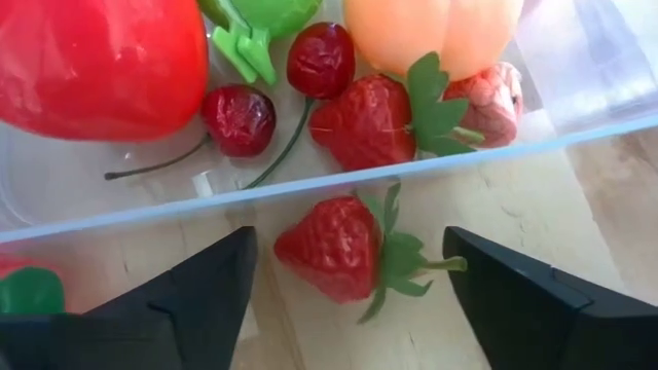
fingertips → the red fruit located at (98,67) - 8.3 cm.
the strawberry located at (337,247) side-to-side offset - 0.8 cm left.
